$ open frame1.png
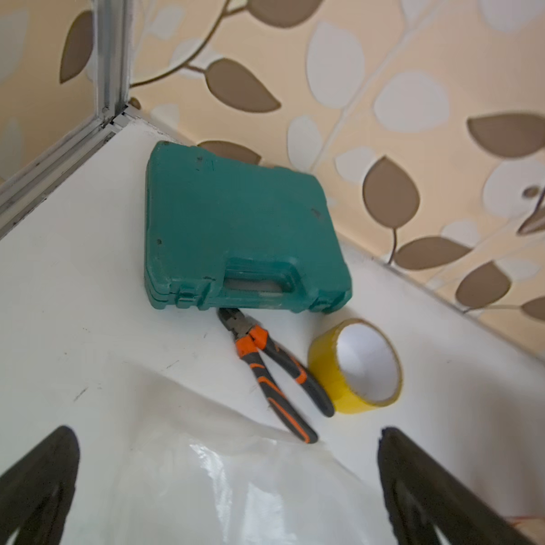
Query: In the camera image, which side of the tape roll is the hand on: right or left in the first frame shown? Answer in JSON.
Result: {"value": "left"}
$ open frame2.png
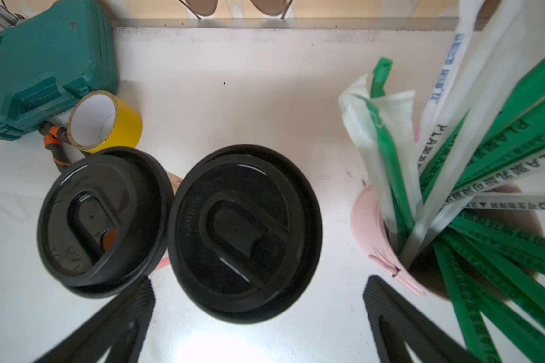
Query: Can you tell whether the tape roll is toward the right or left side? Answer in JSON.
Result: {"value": "left"}
